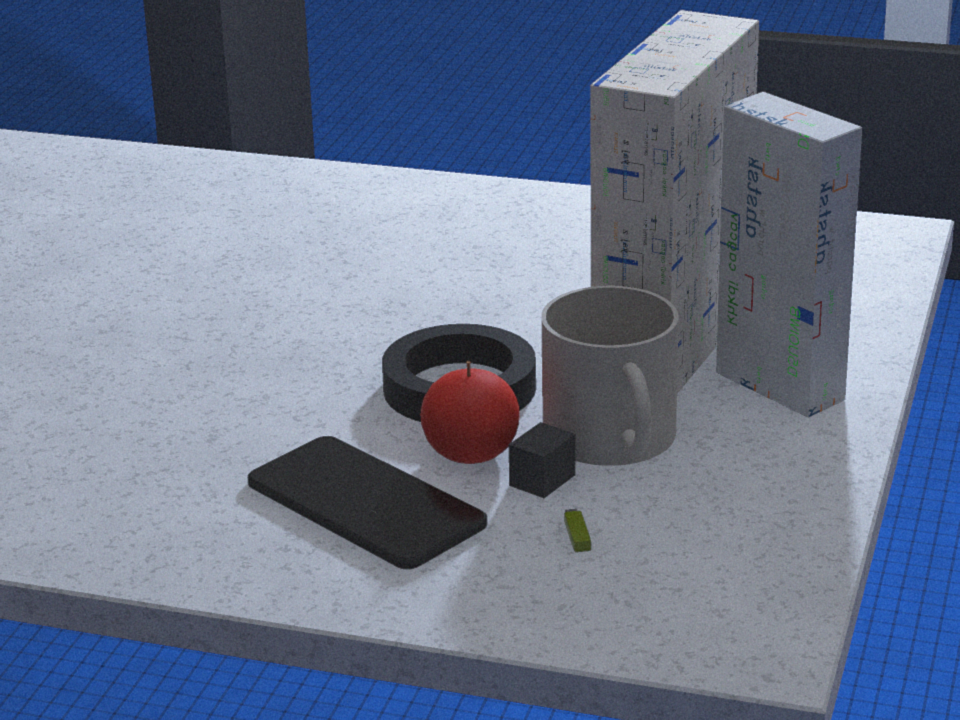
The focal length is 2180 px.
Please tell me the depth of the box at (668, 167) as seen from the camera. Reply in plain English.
Around 1.43 m.
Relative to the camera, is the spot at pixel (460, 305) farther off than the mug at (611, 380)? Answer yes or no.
yes
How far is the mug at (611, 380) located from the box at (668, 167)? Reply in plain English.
That's roughly 0.15 m.
